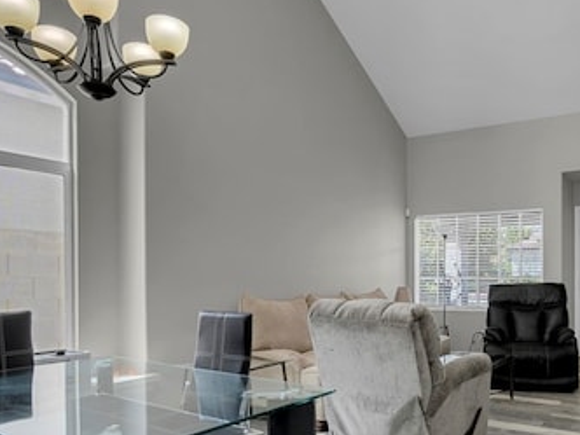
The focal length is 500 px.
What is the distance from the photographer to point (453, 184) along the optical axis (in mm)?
6810

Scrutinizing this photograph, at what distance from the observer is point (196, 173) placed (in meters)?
4.57

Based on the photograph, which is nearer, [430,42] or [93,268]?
[93,268]

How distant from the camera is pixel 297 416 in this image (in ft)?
5.91

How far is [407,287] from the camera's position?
7042mm

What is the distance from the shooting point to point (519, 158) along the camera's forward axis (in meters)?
6.22

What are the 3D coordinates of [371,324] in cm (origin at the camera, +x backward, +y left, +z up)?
(-267, -45, -58)

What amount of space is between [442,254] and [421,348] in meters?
4.56

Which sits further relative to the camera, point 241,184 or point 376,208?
point 376,208

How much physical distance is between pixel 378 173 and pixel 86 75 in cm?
456

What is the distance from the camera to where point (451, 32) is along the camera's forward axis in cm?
570

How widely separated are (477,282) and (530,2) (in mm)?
3419

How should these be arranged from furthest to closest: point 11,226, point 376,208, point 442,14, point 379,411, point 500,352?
1. point 376,208
2. point 442,14
3. point 500,352
4. point 11,226
5. point 379,411

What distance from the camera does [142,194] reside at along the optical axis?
421 centimetres

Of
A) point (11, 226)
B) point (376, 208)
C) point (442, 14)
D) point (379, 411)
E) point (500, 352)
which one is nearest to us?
point (379, 411)

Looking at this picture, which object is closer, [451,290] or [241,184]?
[241,184]

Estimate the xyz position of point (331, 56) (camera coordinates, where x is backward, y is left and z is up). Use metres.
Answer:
(-6.20, -0.54, 1.86)

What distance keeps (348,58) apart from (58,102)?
3.48 m

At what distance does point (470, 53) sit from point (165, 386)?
16.7ft

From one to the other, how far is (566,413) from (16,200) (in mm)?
4467

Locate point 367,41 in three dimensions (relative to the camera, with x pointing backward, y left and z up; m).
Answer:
(-6.35, -1.00, 2.12)

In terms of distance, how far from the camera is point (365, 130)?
21.6ft

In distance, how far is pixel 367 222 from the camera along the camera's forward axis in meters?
6.42
